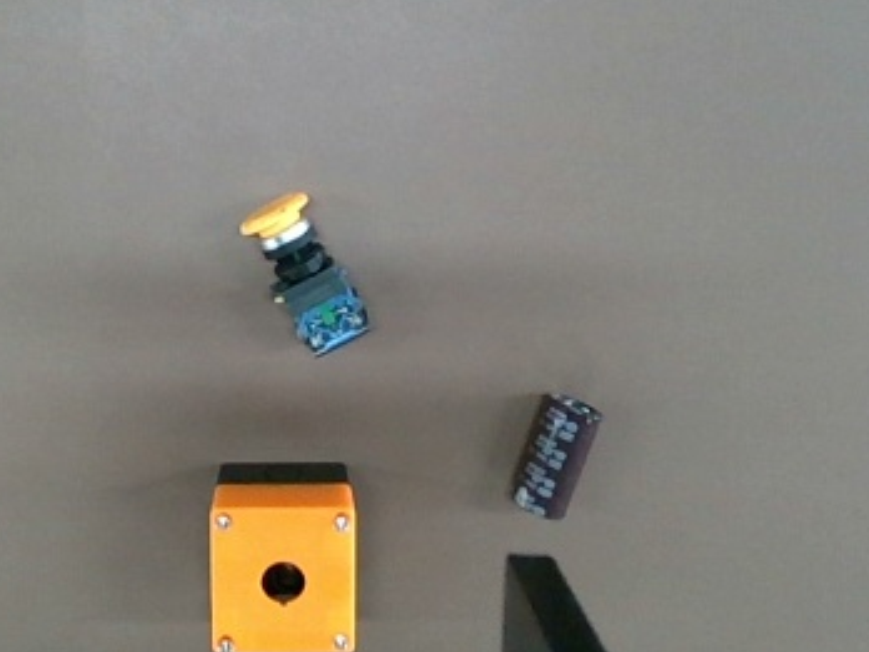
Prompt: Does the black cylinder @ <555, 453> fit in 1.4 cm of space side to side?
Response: No.

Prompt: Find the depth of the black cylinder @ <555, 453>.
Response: Approx. 51.0 cm.

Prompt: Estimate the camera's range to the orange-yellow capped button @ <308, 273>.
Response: Approx. 49.8 cm.

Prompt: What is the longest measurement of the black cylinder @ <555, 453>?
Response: Approx. 6.6 cm.

